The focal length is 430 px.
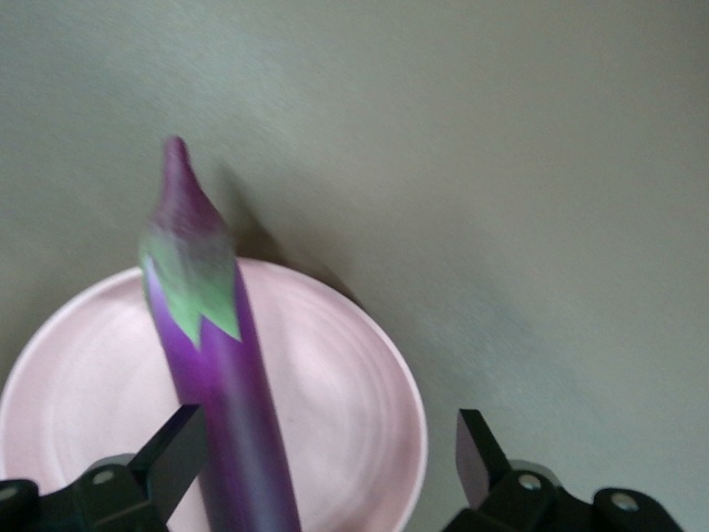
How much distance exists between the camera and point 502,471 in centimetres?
11.3

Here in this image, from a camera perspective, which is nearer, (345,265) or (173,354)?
(173,354)

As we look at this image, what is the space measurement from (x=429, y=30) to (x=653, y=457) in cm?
27.9

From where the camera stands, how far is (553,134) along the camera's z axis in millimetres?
216

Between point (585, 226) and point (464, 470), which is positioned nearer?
point (464, 470)

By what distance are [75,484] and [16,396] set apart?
4.67 inches

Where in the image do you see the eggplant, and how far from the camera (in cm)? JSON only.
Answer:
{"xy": [222, 388], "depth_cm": 16.3}

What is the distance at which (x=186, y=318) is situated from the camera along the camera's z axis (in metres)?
0.152

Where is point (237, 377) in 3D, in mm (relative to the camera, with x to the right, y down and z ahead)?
(-47, 41, 166)

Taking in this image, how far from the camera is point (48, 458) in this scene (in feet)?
0.668

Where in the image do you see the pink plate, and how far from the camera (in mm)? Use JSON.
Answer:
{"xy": [345, 388], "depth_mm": 223}

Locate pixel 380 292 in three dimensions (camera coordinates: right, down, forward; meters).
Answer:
(0.012, 0.011, 0.221)

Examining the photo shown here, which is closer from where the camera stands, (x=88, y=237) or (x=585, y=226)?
(x=88, y=237)

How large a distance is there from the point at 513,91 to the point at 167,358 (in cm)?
19.7

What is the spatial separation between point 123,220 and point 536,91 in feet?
0.684

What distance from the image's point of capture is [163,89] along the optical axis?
0.627 ft

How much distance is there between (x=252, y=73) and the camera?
194 millimetres

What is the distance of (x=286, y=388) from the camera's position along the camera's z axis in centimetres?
21.9

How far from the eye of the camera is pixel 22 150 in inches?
7.47
